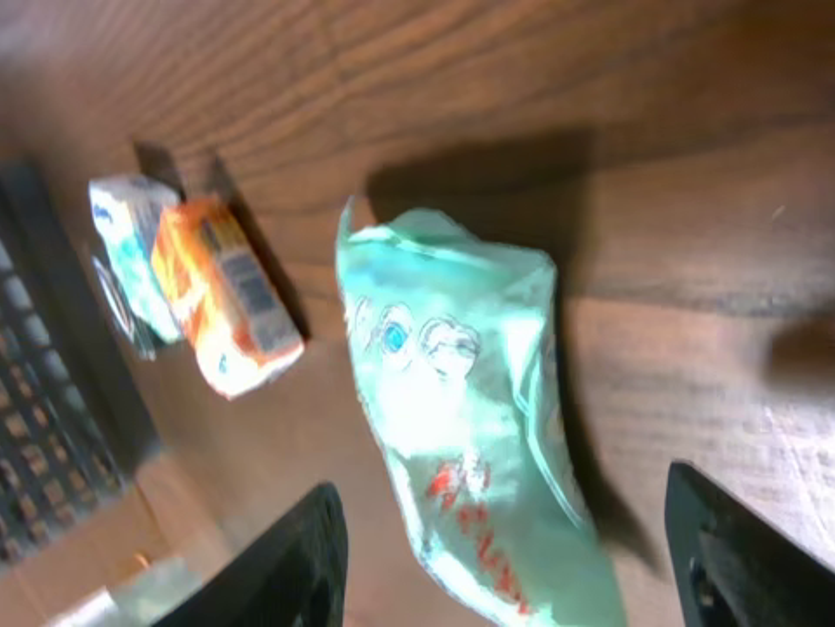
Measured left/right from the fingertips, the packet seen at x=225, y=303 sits 10 cm to the left.
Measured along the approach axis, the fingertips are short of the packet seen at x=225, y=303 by 12 cm.
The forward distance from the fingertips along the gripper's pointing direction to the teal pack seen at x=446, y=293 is 4 cm.
